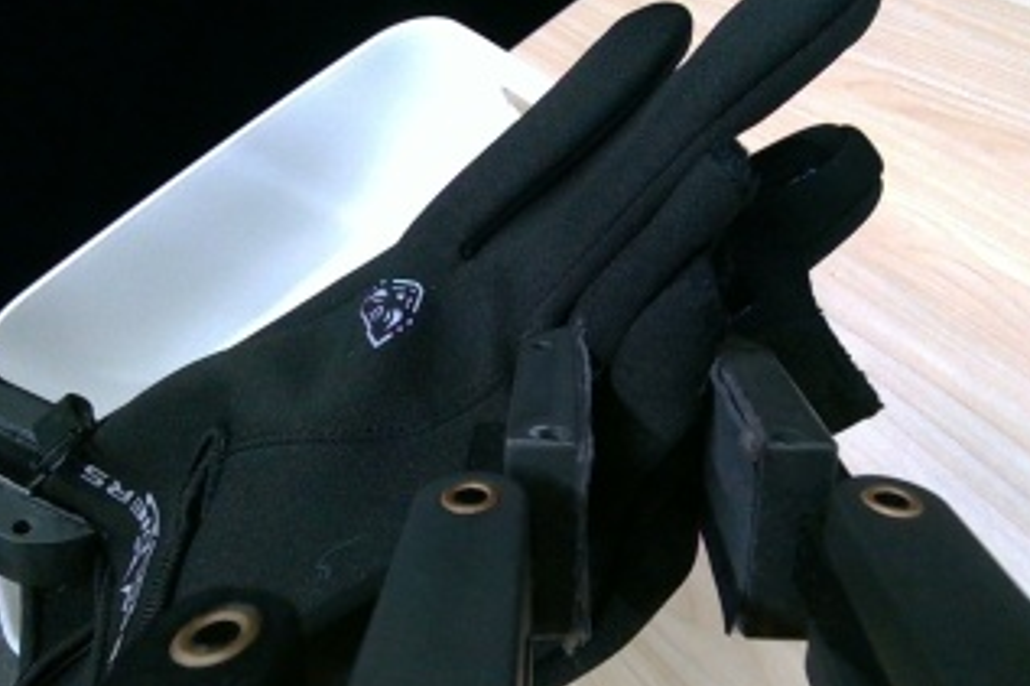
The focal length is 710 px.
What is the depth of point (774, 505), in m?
0.072
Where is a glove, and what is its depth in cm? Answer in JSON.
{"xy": [245, 479], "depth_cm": 11.4}
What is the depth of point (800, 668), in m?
0.246
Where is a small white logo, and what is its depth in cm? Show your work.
Location: (388, 307)
Endpoints: (365, 323), (420, 288)
Size in the image = √((420 - 365)² + (323 - 288)²) = 65 px
True size ≈ 1.1 cm
Depth = focal length · true size / size in the image = 710 · 1.1 / 65 = 12.0 cm
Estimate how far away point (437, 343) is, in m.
0.114
